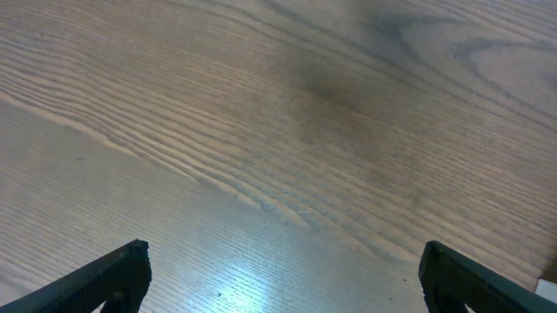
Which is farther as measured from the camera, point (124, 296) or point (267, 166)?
point (267, 166)

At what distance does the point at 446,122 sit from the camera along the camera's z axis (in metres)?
0.32

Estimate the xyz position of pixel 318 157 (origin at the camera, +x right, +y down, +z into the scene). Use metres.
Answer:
(0.044, 0.001, 0.321)

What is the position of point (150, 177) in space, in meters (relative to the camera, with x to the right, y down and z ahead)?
(-0.153, 0.025, 0.332)

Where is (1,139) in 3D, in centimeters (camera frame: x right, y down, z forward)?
(-35.2, -2.2, 35.3)

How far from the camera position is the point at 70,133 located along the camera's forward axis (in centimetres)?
34.7

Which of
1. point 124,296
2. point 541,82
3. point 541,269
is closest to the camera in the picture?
point 124,296

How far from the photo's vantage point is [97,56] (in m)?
0.36

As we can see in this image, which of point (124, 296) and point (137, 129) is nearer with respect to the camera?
point (124, 296)

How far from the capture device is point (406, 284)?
0.30 meters

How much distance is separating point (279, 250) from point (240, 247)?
0.04 meters

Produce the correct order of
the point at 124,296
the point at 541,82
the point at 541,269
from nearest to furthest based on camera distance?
1. the point at 124,296
2. the point at 541,269
3. the point at 541,82

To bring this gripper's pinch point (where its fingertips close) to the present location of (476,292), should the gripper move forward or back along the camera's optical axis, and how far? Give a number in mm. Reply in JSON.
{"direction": "back", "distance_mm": 26}

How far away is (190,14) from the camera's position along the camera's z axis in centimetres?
35.6

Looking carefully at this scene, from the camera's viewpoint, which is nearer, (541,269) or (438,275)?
(438,275)

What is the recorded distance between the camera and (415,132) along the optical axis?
317 mm

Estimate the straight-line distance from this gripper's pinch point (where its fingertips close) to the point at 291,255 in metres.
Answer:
0.23

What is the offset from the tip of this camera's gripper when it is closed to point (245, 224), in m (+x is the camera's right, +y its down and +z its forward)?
(-0.038, 0.042, 0.222)

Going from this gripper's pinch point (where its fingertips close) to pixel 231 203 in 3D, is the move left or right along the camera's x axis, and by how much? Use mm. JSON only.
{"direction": "left", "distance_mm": 55}

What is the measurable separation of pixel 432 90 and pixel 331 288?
248 mm

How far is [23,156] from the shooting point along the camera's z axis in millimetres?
348

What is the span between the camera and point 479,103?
12.42 inches

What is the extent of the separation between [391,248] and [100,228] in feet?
1.09

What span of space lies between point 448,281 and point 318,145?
247mm

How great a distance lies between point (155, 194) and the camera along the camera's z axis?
12.97 inches

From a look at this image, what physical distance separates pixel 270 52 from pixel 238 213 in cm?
19.5

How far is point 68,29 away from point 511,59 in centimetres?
54.6
